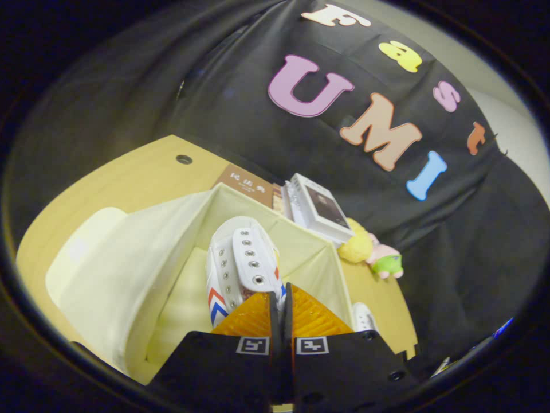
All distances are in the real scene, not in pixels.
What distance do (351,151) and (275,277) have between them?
2.660ft

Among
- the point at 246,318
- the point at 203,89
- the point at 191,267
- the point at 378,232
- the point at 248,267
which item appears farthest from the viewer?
the point at 378,232

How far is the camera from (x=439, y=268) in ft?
2.524

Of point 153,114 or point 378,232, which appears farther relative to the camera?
point 378,232

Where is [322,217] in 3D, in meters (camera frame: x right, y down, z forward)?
(0.122, 0.031, 0.469)

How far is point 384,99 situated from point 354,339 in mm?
963

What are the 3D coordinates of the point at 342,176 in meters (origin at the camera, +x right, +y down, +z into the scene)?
(0.323, -0.165, 0.850)

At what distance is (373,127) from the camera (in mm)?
702

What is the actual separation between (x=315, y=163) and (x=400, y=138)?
1.517 feet

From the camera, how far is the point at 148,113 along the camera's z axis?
57.6 centimetres

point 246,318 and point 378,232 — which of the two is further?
point 378,232

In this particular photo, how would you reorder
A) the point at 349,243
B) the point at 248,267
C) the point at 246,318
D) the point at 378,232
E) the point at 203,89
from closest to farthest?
the point at 246,318
the point at 248,267
the point at 349,243
the point at 203,89
the point at 378,232

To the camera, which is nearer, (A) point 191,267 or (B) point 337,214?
(A) point 191,267

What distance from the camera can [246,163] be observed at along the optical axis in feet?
2.779

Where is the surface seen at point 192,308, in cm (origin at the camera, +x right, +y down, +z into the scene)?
(-12.4, 16.8, 21.7)

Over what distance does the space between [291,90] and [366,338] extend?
871mm

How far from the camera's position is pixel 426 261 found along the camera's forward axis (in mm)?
878

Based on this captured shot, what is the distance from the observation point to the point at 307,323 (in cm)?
8.6

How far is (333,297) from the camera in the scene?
207mm

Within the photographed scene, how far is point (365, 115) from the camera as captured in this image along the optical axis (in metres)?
0.676

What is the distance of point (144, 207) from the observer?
315 millimetres

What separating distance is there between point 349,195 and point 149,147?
89.3cm

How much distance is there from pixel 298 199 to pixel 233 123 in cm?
51.1
